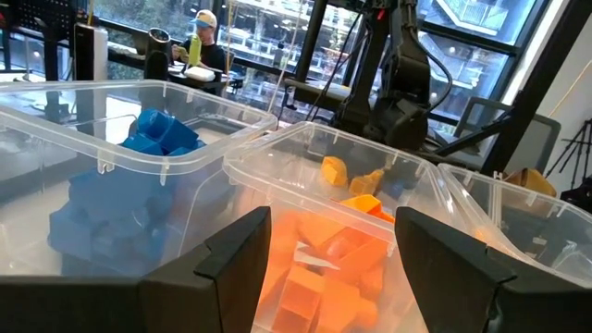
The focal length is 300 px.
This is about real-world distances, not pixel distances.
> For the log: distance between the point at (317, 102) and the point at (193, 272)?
roughly 108.0 cm
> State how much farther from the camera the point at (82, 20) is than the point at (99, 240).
roughly 178.7 cm
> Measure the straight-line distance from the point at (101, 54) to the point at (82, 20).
roughly 39.9 cm
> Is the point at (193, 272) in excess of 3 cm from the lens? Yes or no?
yes
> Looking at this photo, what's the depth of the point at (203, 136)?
roughly 43.6 cm
